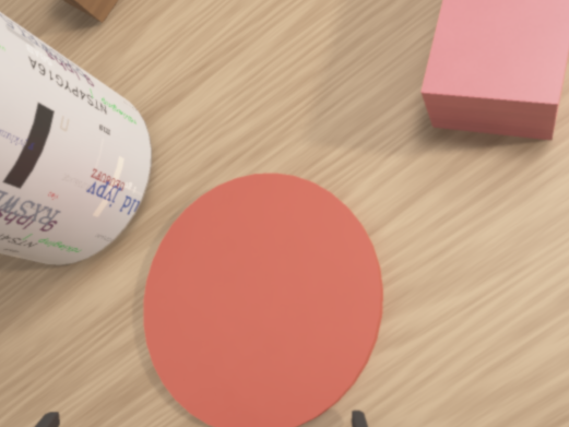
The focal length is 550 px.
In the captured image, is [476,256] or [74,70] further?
[74,70]

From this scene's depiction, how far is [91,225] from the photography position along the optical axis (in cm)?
19.7

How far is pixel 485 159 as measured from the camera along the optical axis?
170 millimetres

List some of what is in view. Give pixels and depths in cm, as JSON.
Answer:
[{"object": "can", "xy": [36, 144], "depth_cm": 16.4}, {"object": "block", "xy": [504, 43], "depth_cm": 15.1}, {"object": "coaster", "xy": [262, 304], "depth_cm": 18.2}]

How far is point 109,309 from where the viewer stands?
209 millimetres

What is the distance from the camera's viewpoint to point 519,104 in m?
0.147

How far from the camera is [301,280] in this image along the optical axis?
17.8cm

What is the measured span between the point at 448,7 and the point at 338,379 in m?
0.115

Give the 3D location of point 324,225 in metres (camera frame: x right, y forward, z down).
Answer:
(0.013, 0.180, 0.004)

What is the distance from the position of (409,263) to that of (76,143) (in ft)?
0.365

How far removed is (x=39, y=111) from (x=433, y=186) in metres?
0.121

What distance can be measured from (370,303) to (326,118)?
0.067m

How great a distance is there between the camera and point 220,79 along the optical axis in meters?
0.217

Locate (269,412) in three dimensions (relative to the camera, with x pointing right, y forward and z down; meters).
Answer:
(-0.005, 0.171, 0.062)

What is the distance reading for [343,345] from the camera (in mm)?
168

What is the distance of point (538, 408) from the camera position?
14.8 centimetres
